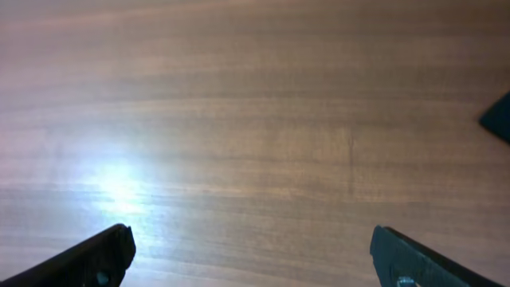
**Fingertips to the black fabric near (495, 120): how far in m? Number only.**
0.380

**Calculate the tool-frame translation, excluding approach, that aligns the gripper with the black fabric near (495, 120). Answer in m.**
right by 0.300; down by 0.036

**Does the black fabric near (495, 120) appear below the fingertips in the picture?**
no

